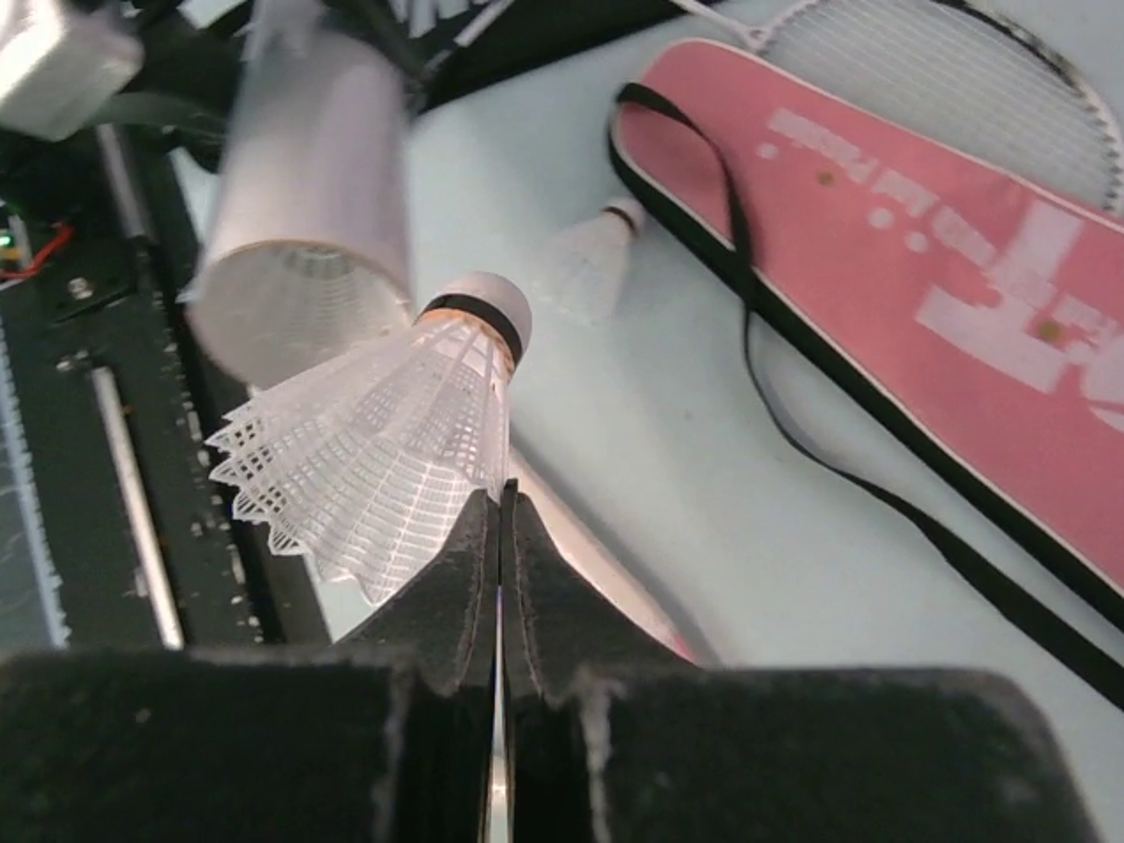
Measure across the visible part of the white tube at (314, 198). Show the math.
Physical size ≈ 6.0 cm
Edge pixels: (220, 175), (405, 221)
Size in the image = sqrt((405 - 220)^2 + (221 - 175)^2) = 191 px
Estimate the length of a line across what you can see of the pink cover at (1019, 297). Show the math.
Physical size ≈ 16.1 cm
Edge pixels: (917, 422), (1092, 209)
Size in the image = sqrt((1092 - 917)^2 + (422 - 209)^2) = 276 px
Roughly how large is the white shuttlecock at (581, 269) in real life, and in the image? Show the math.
Physical size ≈ 6.5 cm
Edge pixels: (567, 312), (601, 211)
Size in the image = sqrt((601 - 567)^2 + (312 - 211)^2) = 107 px
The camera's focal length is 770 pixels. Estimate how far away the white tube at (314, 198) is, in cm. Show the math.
Depth = focal length * physical size / size in the image = 770 * 6.0 / 191 = 24.2 cm
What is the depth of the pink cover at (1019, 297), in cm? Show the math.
Depth = focal length * physical size / size in the image = 770 * 16.1 / 276 = 44.9 cm
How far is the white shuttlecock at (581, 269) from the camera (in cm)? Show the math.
Depth = focal length * physical size / size in the image = 770 * 6.5 / 107 = 46.8 cm
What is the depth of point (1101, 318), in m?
0.416
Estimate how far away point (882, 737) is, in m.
0.031
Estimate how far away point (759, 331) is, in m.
0.460
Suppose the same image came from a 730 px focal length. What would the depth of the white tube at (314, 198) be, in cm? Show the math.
Depth = focal length * physical size / size in the image = 730 * 6.0 / 191 = 22.9 cm
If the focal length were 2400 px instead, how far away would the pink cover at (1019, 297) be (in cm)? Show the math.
Depth = focal length * physical size / size in the image = 2400 * 16.1 / 276 = 140.0 cm
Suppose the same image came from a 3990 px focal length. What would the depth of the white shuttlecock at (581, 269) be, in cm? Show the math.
Depth = focal length * physical size / size in the image = 3990 * 6.5 / 107 = 242.4 cm
